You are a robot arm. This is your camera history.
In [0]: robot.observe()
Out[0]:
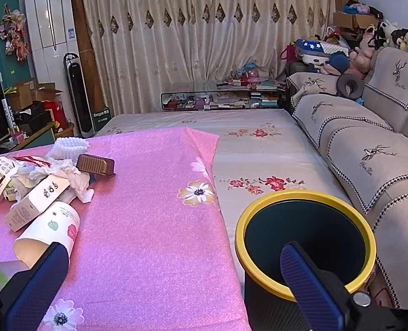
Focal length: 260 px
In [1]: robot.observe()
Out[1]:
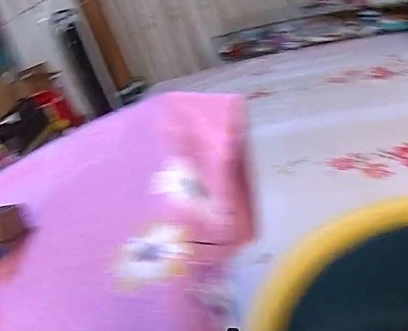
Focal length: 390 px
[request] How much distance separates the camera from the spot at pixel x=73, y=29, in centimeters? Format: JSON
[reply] {"estimate_cm": 224.7}
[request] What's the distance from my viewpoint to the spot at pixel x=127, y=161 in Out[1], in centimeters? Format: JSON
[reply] {"estimate_cm": 36.0}
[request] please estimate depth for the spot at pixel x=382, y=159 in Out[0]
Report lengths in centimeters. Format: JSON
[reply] {"estimate_cm": 91.8}
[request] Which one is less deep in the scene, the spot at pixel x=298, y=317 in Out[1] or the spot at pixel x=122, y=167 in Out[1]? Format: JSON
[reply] {"estimate": "spot at pixel x=298, y=317 in Out[1]"}
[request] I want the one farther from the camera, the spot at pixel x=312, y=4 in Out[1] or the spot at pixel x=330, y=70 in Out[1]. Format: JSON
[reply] {"estimate": "spot at pixel x=312, y=4 in Out[1]"}
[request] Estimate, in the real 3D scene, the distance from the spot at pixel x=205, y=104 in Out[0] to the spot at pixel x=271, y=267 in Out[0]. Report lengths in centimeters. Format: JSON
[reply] {"estimate_cm": 218.1}
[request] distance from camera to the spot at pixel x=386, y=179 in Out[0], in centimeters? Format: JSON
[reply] {"estimate_cm": 82.7}
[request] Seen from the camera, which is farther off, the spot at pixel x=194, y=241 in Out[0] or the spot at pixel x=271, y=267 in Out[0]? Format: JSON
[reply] {"estimate": "spot at pixel x=271, y=267 in Out[0]"}
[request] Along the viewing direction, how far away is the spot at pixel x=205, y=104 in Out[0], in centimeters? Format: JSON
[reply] {"estimate_cm": 251.6}
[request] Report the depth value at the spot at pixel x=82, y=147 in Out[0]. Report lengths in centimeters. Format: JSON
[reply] {"estimate_cm": 40.4}
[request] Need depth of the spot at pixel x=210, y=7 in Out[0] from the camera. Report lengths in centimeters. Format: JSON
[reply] {"estimate_cm": 239.7}
